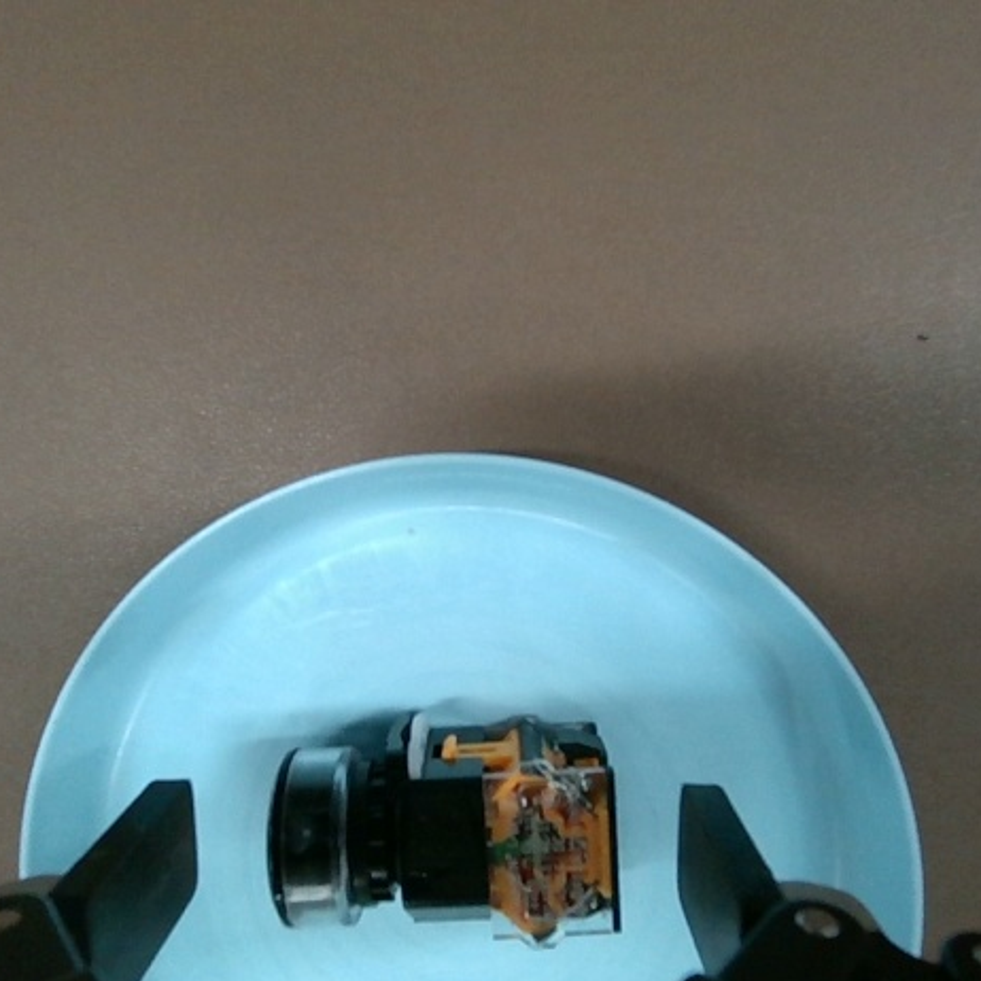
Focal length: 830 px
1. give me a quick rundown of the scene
A light blue round plate sits on a plain brown surface, partly cut off at the bottom of the view. A black and orange part that looks like a push-button switch lies on its side on the plate. Two dark gripper fingers come in from the lower left and right, one on each side of it.
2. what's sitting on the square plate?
The plate is round; a switch-like part is on it
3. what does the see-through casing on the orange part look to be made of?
Clear plastic
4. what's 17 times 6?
17 times 6 is 102.
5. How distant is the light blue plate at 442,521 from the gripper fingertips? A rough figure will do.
0.06 metres
